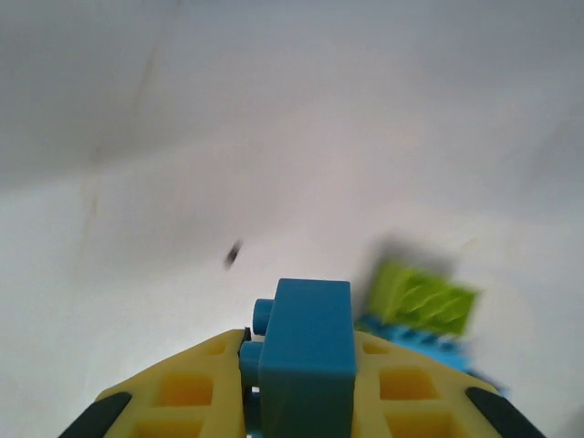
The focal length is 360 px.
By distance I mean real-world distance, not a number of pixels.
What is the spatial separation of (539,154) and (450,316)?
0.14 meters

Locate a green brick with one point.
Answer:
(424, 299)

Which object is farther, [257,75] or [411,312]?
[411,312]

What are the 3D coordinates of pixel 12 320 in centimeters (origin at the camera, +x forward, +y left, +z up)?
(14.7, 11.6, -4.2)

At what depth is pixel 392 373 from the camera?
0.07 metres

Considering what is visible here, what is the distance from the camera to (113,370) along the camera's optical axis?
165 mm

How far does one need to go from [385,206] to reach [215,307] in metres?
0.11

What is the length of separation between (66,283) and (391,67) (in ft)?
0.64

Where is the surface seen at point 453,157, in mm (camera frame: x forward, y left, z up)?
(226, -102, 39)

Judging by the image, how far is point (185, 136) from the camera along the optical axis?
16.3 centimetres

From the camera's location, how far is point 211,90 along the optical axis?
165 millimetres

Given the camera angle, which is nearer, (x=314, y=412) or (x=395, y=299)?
(x=314, y=412)

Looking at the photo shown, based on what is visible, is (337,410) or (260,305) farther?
(260,305)

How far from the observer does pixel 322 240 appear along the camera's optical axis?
0.651 feet

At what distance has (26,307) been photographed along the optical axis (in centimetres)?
14.8

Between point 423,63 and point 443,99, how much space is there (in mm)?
26

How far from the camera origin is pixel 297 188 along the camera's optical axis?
0.617ft

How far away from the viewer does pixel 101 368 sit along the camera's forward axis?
163mm
